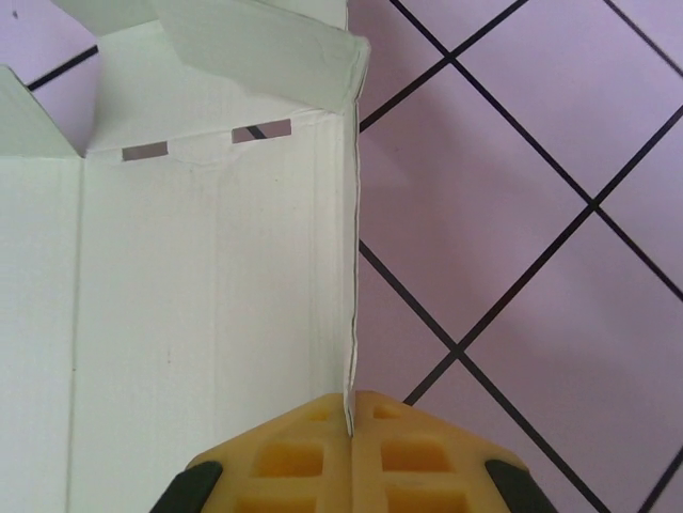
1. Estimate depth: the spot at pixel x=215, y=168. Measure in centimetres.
Approx. 14.8cm.
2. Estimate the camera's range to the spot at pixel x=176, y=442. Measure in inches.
Approx. 5.5in.
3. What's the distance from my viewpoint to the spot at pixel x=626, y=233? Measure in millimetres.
Approx. 200mm.
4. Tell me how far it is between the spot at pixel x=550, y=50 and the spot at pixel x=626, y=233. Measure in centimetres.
Approx. 10.2cm.
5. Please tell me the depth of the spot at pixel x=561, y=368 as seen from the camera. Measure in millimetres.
Approx. 181mm.
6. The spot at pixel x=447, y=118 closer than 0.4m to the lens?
Yes.
